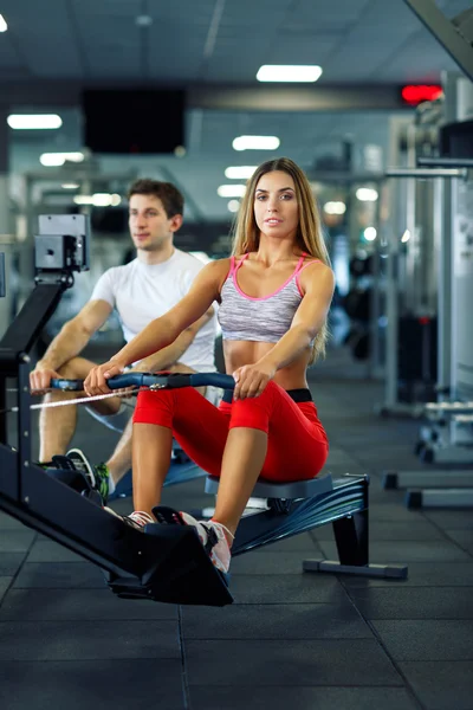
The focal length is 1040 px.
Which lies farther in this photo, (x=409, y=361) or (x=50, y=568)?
(x=409, y=361)

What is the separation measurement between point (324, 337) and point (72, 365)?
94 centimetres

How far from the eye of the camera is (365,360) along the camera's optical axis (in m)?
11.9

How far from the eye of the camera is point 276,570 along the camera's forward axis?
3.30m

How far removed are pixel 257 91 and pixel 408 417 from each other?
401 centimetres

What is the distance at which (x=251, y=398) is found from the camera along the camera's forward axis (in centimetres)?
241

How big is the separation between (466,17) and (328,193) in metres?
15.8

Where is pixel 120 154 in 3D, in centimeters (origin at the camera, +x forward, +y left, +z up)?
(1016, 114, 196)

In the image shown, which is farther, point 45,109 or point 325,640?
point 45,109

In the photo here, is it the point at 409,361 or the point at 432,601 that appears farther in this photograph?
the point at 409,361

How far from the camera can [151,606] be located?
2873mm

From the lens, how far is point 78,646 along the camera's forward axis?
2492 mm

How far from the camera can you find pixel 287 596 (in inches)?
117

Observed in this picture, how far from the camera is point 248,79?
32.8 feet

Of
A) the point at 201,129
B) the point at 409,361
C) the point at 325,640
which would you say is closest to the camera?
the point at 325,640

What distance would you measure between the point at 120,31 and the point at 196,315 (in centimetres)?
587

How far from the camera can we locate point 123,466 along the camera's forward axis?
3330 mm

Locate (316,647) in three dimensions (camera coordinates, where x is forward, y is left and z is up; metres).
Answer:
(2.48, -0.19, -0.70)

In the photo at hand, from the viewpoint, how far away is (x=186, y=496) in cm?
461

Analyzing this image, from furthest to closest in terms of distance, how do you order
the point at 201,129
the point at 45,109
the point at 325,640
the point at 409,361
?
the point at 201,129, the point at 45,109, the point at 409,361, the point at 325,640

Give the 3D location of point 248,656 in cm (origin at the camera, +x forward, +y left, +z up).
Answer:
(241, -3, -70)

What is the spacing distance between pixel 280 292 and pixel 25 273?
6953mm

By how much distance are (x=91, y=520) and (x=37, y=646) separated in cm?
43
